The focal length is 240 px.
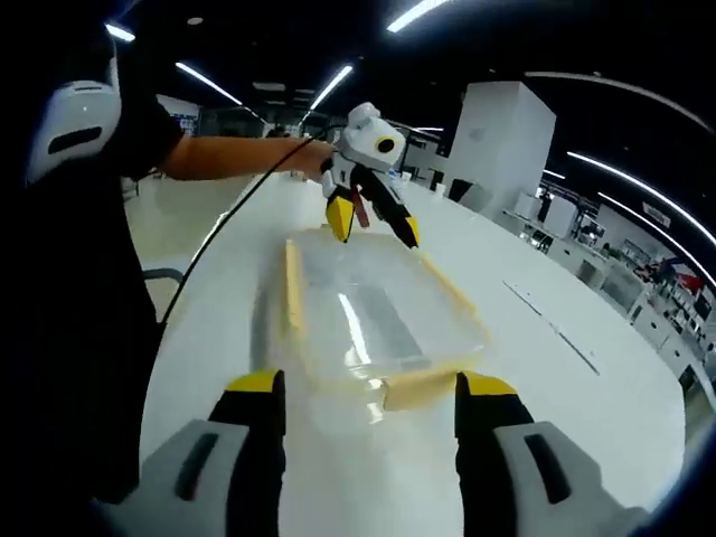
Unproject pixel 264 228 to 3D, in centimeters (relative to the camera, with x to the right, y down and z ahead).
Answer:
(-21.2, -8.9, 43.0)

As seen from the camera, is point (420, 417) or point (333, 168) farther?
point (333, 168)

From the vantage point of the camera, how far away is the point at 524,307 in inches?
15.25

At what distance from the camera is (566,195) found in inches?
156.36

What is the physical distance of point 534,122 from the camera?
2.212 metres

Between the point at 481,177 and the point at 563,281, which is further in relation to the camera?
the point at 481,177

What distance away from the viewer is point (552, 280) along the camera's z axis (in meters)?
0.587

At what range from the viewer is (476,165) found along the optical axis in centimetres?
285.2

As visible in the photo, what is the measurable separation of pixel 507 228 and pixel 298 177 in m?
2.974

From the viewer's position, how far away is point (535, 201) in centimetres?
216.2

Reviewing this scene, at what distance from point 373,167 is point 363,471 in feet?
1.111

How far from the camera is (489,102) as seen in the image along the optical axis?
242.2 cm

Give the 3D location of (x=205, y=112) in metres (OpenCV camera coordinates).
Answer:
(-4.458, -4.332, 4.013)

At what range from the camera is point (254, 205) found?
1.785 ft

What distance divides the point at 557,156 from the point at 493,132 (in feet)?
8.425

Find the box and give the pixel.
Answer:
(364,313)

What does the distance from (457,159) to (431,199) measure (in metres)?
2.596
